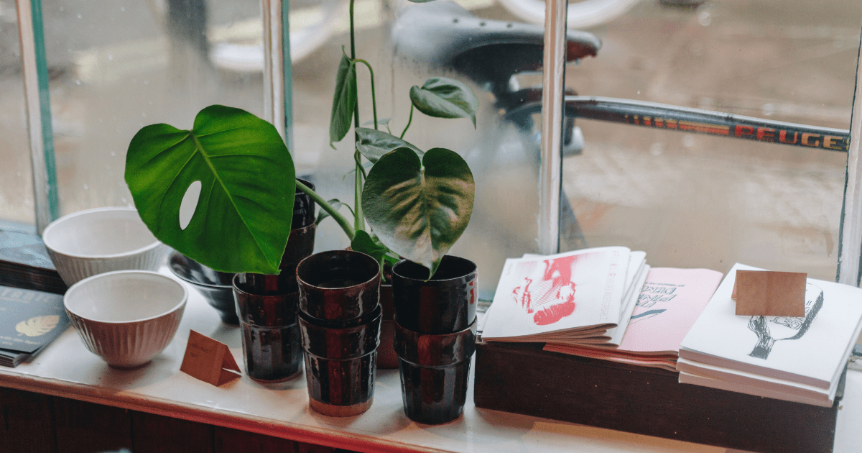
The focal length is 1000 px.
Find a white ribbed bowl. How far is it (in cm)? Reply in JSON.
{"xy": [126, 314], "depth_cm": 106.6}
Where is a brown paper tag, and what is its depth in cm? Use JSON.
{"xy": [770, 293], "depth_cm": 91.8}
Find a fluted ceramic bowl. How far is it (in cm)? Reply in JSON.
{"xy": [100, 243], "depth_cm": 118.2}
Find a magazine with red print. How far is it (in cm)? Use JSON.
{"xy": [559, 295], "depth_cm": 97.3}
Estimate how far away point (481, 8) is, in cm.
106.8
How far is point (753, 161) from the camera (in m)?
1.035
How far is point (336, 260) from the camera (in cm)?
95.3
